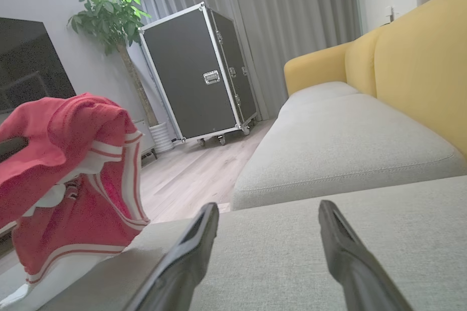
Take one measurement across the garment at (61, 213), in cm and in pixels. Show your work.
True size ≈ 18.5 cm
Edge pixels: (0, 125), (96, 264)
Size in pixels = sqrt((96 - 0)^2 + (264 - 125)^2) = 169 px
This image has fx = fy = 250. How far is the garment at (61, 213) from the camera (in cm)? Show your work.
Distance from the camera = focal length * true size / size in pixels = 250 * 18.5 / 169 = 27.4 cm
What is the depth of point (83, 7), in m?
2.671
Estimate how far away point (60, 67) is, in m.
2.266
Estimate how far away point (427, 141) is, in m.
0.563
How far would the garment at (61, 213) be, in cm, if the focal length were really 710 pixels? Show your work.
Distance from the camera = focal length * true size / size in pixels = 710 * 18.5 / 169 = 77.7 cm
